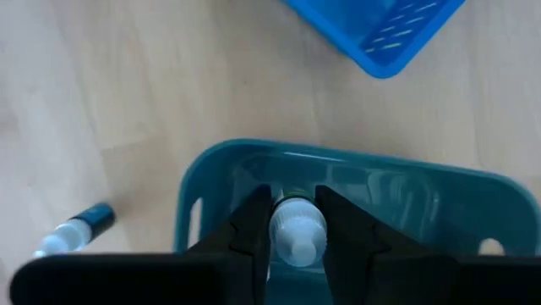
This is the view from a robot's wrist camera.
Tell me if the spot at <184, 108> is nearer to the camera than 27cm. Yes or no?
Yes
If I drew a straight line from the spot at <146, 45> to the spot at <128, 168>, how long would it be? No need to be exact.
~8cm
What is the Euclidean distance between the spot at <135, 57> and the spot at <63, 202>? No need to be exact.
~11cm
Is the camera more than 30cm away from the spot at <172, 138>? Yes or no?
No
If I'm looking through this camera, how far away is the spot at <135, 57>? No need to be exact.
~17cm
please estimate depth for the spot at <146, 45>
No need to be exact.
~17cm
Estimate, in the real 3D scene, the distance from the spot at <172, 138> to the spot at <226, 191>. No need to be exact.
~5cm
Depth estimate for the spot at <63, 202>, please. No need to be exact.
~19cm
